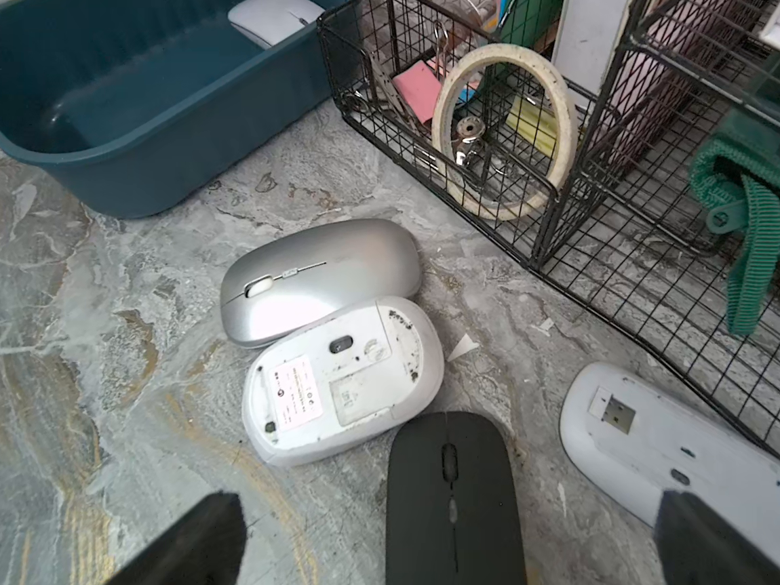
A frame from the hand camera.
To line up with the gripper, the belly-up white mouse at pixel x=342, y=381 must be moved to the right in this image.
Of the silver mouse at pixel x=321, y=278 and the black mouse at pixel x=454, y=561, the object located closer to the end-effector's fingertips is the black mouse.
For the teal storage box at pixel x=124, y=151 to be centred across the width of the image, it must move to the right.
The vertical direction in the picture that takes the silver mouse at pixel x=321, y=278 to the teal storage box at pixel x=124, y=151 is up.
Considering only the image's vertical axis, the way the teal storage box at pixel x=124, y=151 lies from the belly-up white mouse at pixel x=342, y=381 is up.
